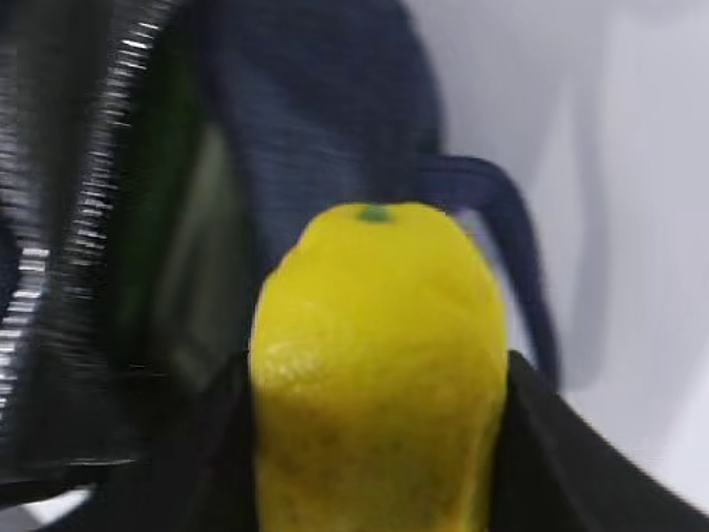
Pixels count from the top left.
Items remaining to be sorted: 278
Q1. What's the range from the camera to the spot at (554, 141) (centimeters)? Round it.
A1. 27 cm.

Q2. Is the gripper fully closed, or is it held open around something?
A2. The gripper appears to be held partly open around an object.

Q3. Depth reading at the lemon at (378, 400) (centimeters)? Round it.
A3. 10 cm.

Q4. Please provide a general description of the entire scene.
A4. A rounded yellow object with a small green spot at its top is held close to the camera, with dark shapes on either side of it. Behind it is a dark navy fabric item with a loop and an open zipper, resting on a pale surface. The image is somewhat blurred.

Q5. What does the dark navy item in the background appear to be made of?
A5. Woven fabric

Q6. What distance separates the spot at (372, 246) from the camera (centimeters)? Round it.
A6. 10 cm.

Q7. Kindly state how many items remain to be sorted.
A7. 278 items

